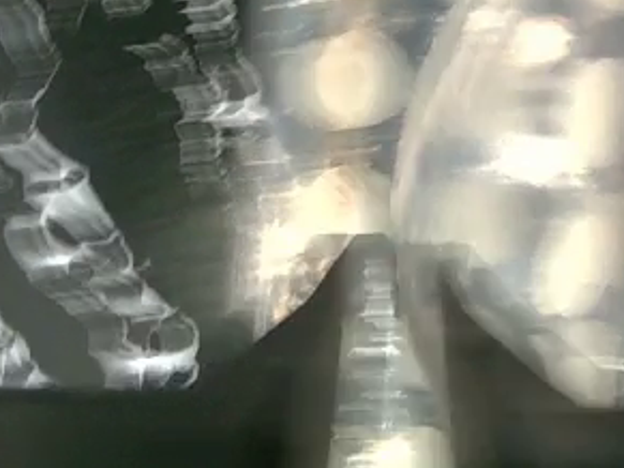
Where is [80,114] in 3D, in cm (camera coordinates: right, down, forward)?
(-7.6, -4.0, 28.4)

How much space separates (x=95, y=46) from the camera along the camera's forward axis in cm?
27.9

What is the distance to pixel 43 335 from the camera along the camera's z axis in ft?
0.986

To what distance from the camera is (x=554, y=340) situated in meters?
0.264

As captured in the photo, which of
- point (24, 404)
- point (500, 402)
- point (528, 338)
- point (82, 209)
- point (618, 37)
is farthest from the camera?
point (82, 209)

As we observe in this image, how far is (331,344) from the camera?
0.101 m

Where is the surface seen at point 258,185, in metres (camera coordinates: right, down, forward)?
(-0.017, -0.016, 0.275)

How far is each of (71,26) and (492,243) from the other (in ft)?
0.506

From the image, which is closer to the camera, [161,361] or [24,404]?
[24,404]

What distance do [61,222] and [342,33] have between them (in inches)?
4.51

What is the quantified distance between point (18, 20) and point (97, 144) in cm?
4.9

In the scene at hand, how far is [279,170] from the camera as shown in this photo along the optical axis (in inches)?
10.75

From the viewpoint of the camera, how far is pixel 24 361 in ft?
0.997

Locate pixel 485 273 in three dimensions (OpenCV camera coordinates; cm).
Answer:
(5.6, 1.2, 26.5)

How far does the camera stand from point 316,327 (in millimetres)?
105

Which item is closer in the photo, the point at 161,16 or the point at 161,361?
the point at 161,16

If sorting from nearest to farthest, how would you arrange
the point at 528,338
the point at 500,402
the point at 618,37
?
the point at 500,402
the point at 618,37
the point at 528,338

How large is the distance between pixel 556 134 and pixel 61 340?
18.0 centimetres

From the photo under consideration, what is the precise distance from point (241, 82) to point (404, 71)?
5.3cm

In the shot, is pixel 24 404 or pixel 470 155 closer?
pixel 24 404

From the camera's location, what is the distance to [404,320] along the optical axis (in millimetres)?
274

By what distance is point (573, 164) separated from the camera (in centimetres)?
25.1
